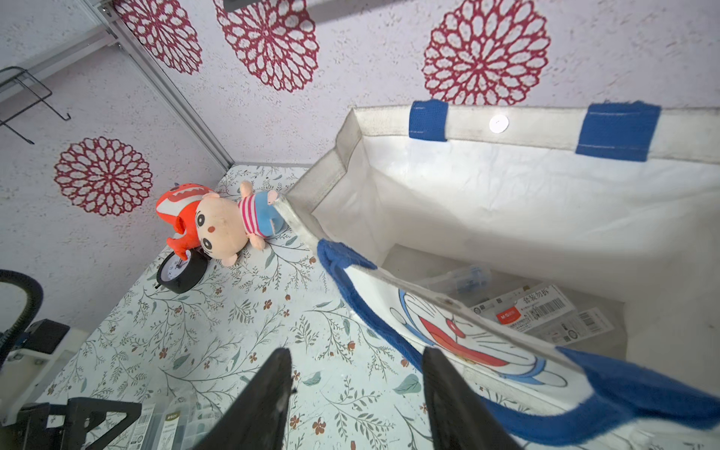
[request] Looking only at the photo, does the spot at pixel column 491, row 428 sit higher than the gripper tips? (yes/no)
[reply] no
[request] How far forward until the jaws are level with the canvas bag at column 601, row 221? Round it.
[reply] 0.12 m
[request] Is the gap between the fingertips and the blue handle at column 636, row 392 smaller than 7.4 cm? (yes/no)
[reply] no
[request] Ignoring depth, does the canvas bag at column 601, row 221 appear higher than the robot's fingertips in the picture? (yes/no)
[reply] yes
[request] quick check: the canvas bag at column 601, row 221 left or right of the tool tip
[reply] right
